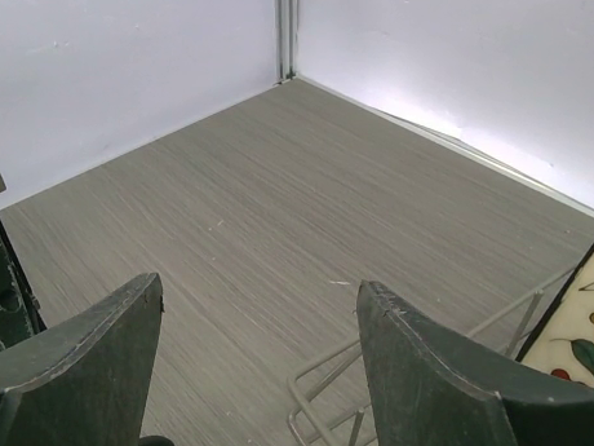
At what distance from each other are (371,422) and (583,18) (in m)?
0.537

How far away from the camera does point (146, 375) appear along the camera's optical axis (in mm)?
128

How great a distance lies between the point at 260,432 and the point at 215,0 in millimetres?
703

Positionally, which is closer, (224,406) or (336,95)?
(224,406)

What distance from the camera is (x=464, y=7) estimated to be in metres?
0.733

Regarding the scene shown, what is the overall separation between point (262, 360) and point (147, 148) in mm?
447

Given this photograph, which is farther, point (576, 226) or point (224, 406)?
point (576, 226)

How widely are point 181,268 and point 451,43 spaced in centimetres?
52.0

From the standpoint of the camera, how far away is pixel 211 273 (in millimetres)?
607

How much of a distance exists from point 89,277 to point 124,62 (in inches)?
14.86

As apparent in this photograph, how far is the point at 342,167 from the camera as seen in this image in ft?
2.524

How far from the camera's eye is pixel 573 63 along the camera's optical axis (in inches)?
26.10

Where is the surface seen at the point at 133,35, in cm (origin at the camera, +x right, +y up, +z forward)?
(-25.8, 29.5, 78.5)

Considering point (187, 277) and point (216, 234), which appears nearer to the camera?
point (187, 277)

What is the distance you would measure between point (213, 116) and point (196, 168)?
15.3 cm

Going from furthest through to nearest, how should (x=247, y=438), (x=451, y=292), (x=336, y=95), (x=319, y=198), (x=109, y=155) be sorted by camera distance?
(x=336, y=95) → (x=109, y=155) → (x=319, y=198) → (x=451, y=292) → (x=247, y=438)

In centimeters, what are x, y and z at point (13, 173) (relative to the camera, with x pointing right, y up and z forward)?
(-43.8, 7.6, 75.3)

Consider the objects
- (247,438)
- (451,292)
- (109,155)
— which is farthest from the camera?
(109,155)

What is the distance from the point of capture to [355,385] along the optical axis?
497mm

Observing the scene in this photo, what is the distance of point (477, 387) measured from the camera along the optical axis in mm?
72

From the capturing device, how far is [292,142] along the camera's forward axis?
2.689 feet

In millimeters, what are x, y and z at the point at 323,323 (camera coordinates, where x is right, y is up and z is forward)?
(28, -110, 553)

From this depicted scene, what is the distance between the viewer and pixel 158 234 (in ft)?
2.160
